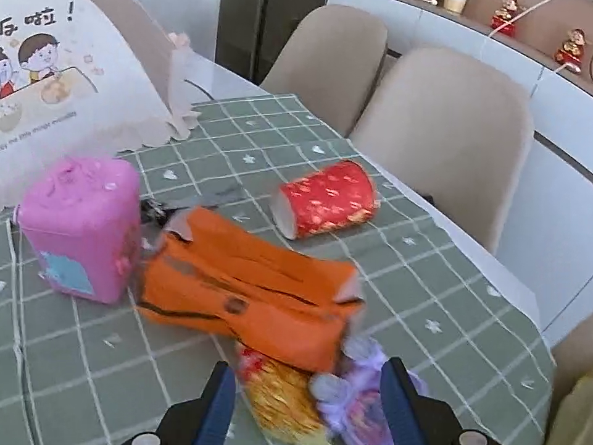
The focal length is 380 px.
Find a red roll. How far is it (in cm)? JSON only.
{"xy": [327, 198], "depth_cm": 33.5}
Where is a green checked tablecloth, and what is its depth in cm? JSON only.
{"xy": [0, 380], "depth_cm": 21.1}
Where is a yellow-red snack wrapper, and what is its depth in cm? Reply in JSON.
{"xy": [282, 405], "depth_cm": 22.2}
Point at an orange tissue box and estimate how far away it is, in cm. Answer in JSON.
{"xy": [247, 293], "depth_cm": 22.9}
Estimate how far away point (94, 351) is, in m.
0.250
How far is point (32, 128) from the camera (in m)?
0.335
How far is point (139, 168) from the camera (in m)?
0.402
